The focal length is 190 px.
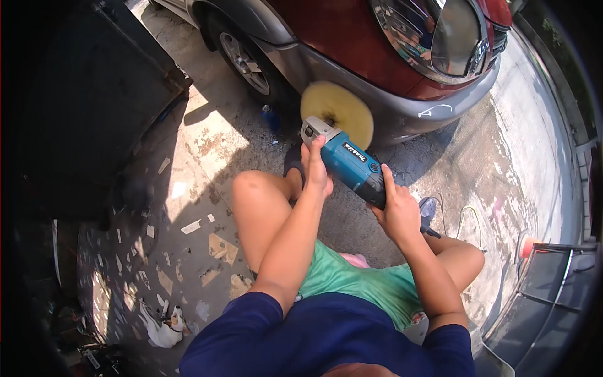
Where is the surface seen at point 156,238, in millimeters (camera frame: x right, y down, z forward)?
(-985, 304, 946)

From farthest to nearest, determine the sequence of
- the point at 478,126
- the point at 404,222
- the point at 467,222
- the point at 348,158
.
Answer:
the point at 478,126 → the point at 467,222 → the point at 348,158 → the point at 404,222

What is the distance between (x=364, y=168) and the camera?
40.0 centimetres

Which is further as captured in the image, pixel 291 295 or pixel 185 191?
pixel 185 191

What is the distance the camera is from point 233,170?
93.5 cm

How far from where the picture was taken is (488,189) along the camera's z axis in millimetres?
1061

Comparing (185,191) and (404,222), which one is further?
(185,191)

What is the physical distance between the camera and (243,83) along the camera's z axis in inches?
38.43

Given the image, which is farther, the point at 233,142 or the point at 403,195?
the point at 233,142

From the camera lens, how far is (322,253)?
1.639 ft

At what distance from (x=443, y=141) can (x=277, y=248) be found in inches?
48.76

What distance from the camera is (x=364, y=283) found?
459 millimetres

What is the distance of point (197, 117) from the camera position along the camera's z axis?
0.99 m

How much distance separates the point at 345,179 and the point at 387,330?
13.14 inches

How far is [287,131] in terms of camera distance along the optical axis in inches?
35.46

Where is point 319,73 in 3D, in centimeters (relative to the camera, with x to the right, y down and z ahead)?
(2.7, -29.8, 42.4)

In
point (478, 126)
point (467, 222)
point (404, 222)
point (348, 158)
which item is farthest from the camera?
point (478, 126)

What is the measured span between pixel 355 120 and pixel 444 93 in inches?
10.49

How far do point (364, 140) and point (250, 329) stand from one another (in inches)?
18.52

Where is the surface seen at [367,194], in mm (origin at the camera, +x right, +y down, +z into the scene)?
(129, 5, 412)

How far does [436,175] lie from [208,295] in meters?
1.47

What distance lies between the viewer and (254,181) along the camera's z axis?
0.42m

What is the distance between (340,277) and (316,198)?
0.778 feet
